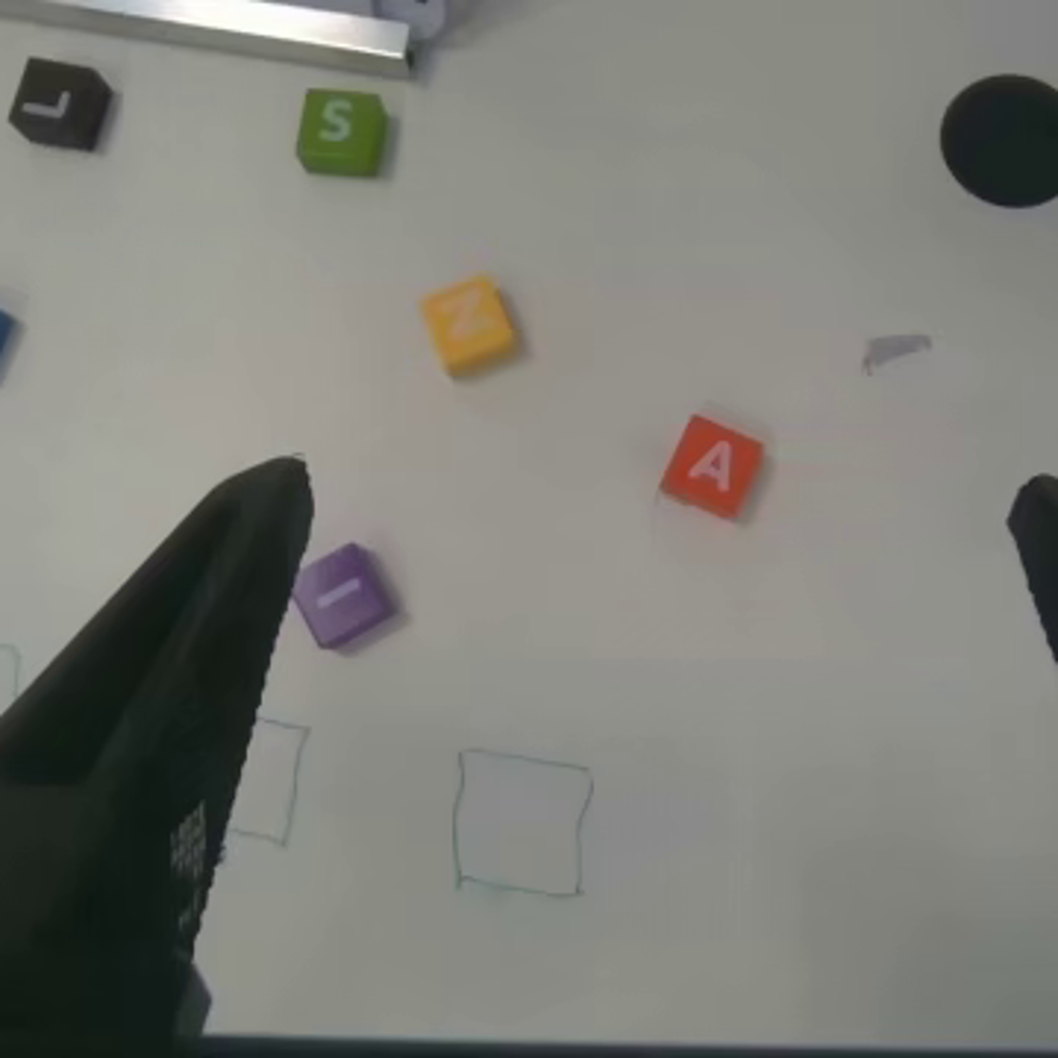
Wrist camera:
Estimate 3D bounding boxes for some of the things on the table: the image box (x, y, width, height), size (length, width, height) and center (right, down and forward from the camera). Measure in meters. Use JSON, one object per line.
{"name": "green letter cube", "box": [297, 88, 91, 88], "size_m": [0.033, 0.032, 0.018], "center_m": [-0.074, -0.159, 0.395]}
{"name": "black letter cube", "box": [9, 59, 103, 91], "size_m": [0.033, 0.032, 0.017], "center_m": [-0.193, -0.173, 0.407]}

